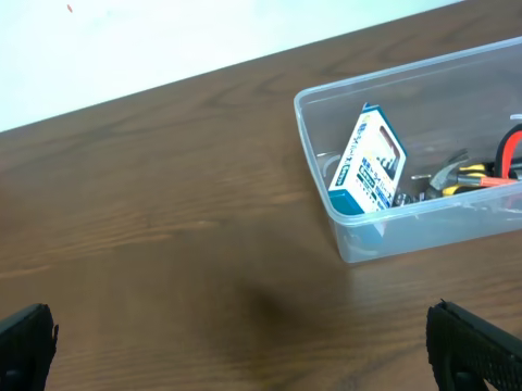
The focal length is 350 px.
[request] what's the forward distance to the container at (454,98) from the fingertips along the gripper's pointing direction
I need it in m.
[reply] About 0.357m along the axis.
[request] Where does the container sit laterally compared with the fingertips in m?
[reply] About 0.240m to the right, I think.
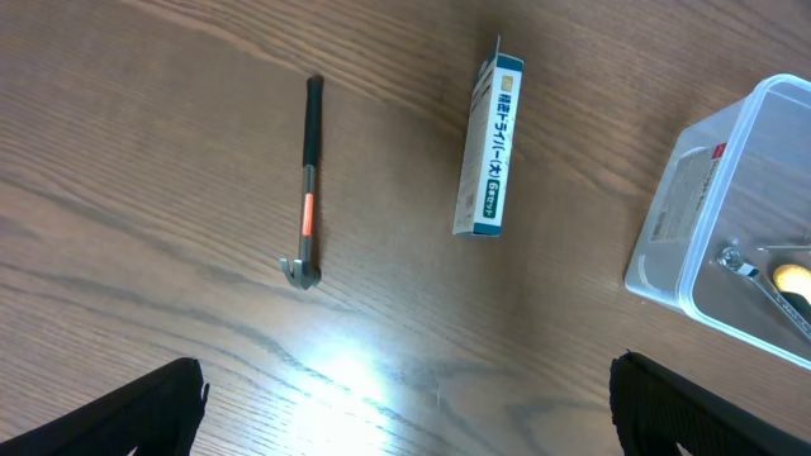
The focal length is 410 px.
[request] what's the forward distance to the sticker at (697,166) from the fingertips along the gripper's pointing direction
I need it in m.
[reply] About 0.247m along the axis.
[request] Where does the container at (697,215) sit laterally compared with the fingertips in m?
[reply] About 0.207m to the right, I think.
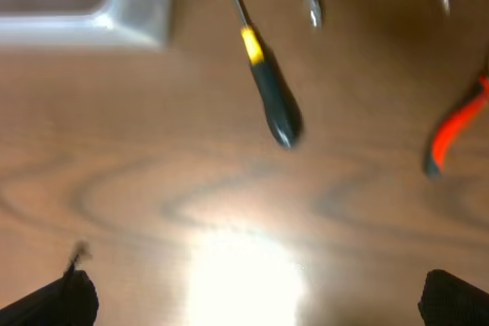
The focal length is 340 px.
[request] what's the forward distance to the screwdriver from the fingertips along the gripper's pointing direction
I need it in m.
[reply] About 0.195m along the axis.
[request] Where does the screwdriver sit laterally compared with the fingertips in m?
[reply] About 0.021m to the right, I think.
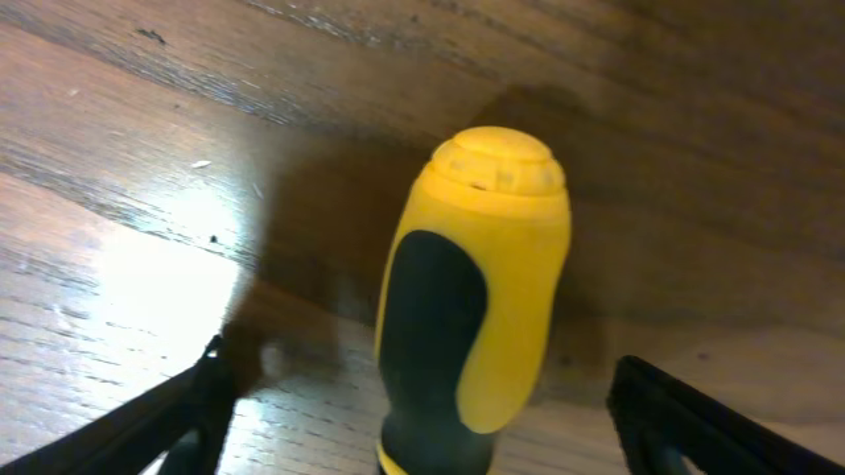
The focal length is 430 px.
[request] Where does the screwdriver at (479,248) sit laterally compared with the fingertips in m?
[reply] About 0.009m to the right, I think.
